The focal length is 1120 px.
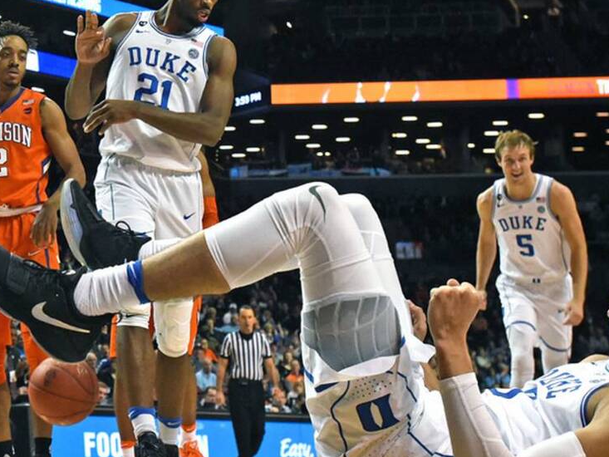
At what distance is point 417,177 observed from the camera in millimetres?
33809

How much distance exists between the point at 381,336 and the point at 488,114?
32023mm

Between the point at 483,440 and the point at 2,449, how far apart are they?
11.5 feet

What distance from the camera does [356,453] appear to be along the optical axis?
119 inches

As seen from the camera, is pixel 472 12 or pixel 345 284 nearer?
pixel 345 284

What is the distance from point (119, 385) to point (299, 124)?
30135 millimetres

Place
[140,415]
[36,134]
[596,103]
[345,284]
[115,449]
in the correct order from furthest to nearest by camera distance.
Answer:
[596,103], [115,449], [36,134], [140,415], [345,284]

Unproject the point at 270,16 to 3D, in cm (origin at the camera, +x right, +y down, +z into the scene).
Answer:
(-111, -693, 3677)

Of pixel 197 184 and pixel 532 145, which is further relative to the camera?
pixel 532 145

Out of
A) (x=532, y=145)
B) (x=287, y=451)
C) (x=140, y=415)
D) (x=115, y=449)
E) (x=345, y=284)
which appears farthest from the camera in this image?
(x=287, y=451)

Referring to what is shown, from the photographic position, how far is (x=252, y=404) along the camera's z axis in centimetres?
1154

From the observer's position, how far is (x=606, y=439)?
2.73m

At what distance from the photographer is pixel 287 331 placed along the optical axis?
23611 mm

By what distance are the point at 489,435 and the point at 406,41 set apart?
31626mm

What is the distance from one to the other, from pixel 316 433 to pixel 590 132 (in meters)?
33.7

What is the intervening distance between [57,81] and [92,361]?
19347mm

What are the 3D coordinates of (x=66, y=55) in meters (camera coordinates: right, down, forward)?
(-6.28, -4.57, 29.78)

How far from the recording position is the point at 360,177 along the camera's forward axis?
108ft

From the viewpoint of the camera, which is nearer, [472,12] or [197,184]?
[197,184]

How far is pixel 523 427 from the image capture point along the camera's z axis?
297 centimetres

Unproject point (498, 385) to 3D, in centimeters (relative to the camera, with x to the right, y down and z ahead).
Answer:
(316, 254, 1813)

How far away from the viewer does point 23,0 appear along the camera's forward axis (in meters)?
29.3

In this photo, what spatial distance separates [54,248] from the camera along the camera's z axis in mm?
5684
